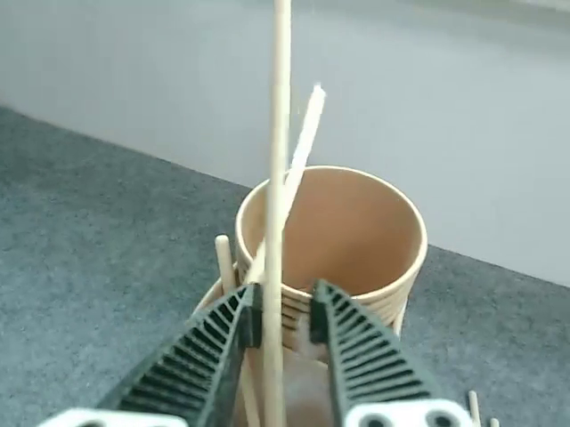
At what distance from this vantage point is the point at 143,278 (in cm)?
36.4

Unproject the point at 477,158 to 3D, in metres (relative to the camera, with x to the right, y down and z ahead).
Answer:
(0.165, -0.050, 0.366)

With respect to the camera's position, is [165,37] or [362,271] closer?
[362,271]

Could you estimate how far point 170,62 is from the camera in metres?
0.439

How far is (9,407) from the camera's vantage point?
0.269 m

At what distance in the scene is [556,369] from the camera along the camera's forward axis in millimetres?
328

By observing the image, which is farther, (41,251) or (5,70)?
(5,70)

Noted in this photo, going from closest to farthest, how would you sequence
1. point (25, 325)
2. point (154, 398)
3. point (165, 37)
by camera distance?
1. point (154, 398)
2. point (25, 325)
3. point (165, 37)

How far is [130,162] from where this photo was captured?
19.91 inches

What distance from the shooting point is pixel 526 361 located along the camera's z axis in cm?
33.2

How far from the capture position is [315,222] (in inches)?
8.07

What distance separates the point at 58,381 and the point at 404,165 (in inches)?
13.48

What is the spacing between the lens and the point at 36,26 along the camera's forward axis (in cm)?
48.5

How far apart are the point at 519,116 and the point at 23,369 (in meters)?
0.430

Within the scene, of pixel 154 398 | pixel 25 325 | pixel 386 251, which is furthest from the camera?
pixel 25 325

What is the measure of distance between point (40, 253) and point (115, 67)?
23.1cm

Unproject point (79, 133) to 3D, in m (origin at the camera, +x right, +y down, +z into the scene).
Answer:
(-0.293, -0.109, 0.546)

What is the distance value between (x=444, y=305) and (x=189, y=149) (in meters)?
0.340

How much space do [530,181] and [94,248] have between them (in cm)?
40.8

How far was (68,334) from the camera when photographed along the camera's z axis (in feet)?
1.037

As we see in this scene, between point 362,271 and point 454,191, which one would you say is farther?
point 454,191

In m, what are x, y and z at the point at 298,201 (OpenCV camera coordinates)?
(0.001, -0.006, 0.195)

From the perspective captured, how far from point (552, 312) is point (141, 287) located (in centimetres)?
37.7
